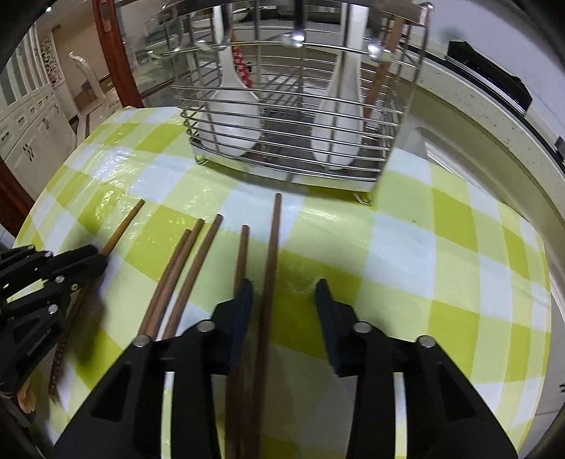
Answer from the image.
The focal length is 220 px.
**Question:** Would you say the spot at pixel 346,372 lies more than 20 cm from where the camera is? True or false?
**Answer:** false

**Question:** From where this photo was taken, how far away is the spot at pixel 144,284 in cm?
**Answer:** 12.7 cm

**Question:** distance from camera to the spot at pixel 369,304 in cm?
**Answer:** 12.2 cm

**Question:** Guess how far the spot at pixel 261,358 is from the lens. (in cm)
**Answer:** 10.7 cm

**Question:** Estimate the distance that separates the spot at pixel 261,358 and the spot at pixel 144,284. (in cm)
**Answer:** 9.4 cm

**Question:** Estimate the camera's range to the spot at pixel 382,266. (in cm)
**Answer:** 13.5 cm

